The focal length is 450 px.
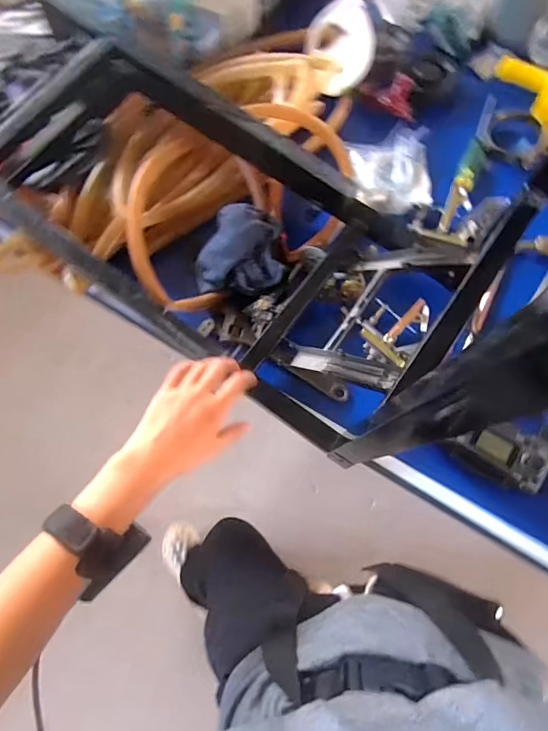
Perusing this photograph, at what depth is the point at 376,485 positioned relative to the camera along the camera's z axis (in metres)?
1.330

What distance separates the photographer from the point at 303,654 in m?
0.377

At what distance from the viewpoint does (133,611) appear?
1177 millimetres

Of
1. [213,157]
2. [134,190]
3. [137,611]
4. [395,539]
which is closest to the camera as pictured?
[134,190]

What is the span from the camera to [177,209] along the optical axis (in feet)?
2.474

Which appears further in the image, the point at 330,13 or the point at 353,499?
the point at 353,499

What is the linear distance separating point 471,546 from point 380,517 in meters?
0.256

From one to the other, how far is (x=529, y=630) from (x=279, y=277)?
116.9cm

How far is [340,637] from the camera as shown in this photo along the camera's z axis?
0.378 meters

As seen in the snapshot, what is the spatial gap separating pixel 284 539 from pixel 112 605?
19.58 inches

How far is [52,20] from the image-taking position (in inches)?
29.28

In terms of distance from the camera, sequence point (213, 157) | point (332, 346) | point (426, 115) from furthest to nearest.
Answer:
point (426, 115), point (213, 157), point (332, 346)

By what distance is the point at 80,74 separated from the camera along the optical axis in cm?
71.8

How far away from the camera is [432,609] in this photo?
405 millimetres

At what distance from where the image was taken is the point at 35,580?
30.5 cm

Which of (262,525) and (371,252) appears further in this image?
(262,525)

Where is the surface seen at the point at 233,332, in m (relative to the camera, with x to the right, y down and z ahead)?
(-0.062, -0.050, 0.683)

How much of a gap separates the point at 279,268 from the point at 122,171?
0.980ft

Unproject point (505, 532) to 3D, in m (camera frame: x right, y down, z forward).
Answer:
(0.301, 0.217, 0.584)

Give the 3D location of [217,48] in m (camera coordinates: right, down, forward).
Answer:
(-0.107, -0.601, 0.853)

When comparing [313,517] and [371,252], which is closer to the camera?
[371,252]

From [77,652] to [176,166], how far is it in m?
1.117

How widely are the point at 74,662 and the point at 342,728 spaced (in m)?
1.086
